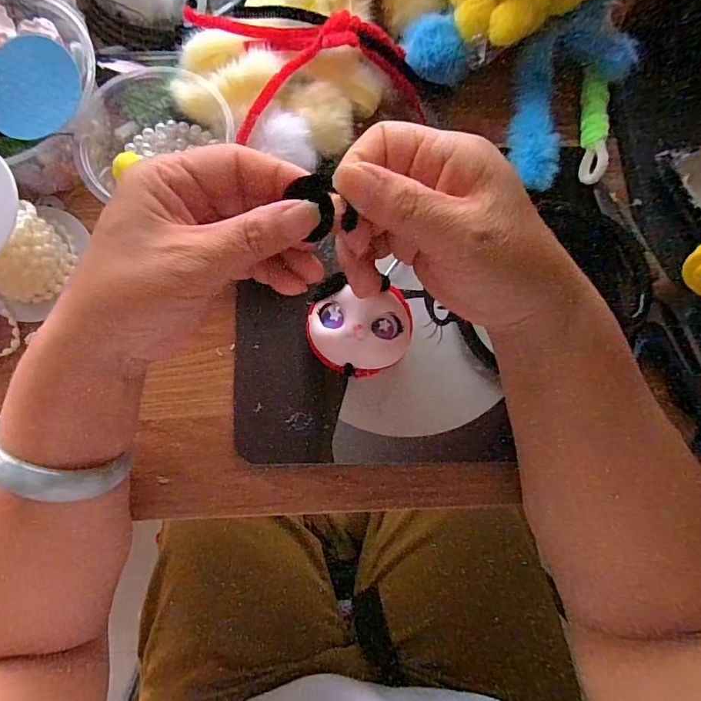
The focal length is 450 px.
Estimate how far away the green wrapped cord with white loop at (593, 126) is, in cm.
29.4
